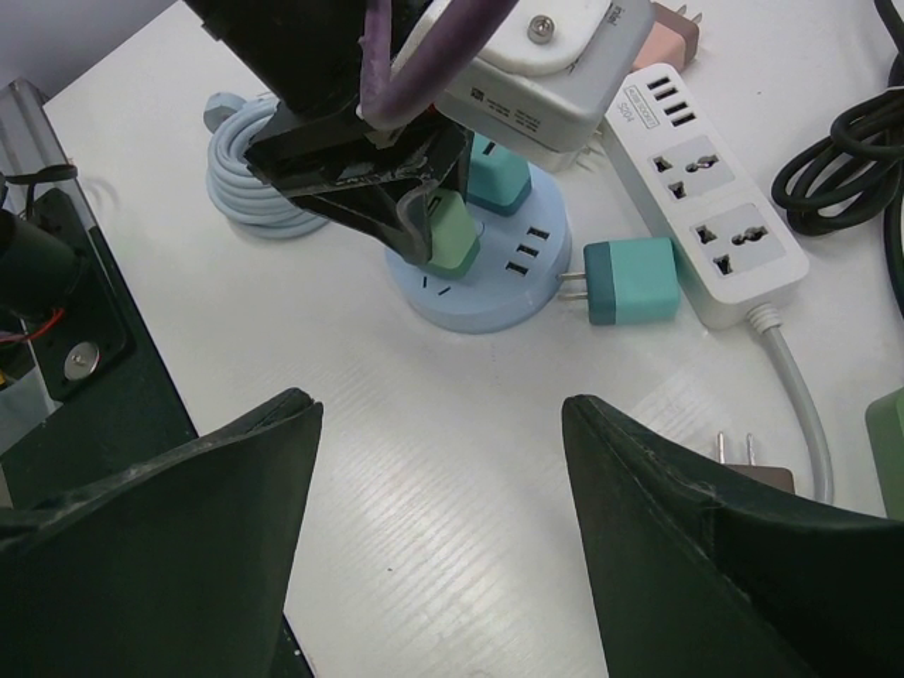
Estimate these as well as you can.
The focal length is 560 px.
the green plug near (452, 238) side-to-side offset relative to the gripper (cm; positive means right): +0.4
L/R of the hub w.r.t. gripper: right
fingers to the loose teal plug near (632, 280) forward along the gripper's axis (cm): 12.3
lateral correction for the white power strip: right
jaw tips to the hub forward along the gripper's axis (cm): 13.2
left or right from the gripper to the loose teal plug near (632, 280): right
